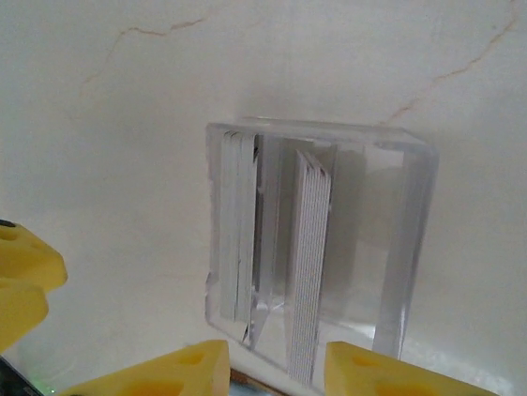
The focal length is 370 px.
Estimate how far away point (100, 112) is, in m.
0.266
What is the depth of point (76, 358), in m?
0.375
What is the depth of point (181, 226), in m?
0.251
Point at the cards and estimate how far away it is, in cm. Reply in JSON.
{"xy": [309, 267], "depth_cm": 13.5}
